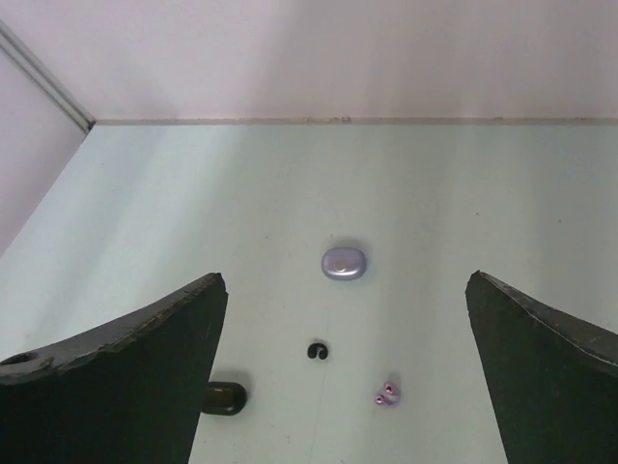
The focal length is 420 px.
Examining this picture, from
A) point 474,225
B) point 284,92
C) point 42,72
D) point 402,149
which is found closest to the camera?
point 474,225

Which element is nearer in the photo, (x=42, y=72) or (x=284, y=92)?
(x=284, y=92)

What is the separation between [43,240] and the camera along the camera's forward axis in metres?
0.819

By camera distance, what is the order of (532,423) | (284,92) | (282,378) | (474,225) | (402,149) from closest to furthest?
(532,423) < (282,378) < (474,225) < (402,149) < (284,92)

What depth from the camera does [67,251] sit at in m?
0.782

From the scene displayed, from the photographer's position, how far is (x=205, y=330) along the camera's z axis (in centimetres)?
13.2

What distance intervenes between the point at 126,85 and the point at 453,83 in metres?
0.646

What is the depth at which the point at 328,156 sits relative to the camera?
0.727 m

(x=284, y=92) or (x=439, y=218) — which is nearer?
(x=439, y=218)

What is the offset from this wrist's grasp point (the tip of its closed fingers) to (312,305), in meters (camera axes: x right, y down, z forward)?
(-0.007, 0.085, 0.430)

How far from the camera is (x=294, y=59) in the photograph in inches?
27.49

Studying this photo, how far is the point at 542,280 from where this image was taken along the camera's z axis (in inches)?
19.70

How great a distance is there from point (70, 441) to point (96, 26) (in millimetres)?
873

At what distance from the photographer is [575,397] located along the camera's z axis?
7.5cm

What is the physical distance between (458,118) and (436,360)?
41.6cm

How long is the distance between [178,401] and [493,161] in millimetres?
620

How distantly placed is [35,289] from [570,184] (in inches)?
34.66

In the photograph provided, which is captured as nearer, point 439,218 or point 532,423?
point 532,423

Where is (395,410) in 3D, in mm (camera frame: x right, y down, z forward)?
(101, 207, 473)

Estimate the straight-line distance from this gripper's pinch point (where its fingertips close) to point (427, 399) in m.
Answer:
0.386

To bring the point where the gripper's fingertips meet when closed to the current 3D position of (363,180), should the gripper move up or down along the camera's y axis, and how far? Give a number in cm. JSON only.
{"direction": "up", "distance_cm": 10.2}

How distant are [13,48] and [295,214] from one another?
67.1 centimetres

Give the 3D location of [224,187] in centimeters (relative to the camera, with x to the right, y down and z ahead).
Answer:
(-14.8, -8.0, 75.8)

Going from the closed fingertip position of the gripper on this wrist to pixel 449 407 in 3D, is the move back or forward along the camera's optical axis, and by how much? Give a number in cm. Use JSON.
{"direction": "forward", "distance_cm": 30.8}

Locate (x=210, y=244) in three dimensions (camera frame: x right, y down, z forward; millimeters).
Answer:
(-159, 20, 695)

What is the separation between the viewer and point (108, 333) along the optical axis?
0.094 m

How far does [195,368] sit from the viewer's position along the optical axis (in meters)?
0.123
